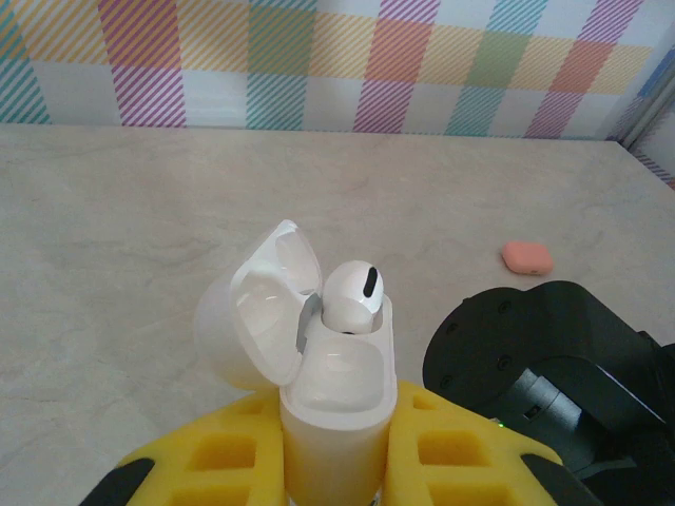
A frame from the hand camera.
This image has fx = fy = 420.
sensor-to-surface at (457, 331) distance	7.2 inches
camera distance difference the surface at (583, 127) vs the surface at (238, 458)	29.6 inches
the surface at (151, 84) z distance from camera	22.0 inches
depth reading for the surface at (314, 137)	25.2 inches
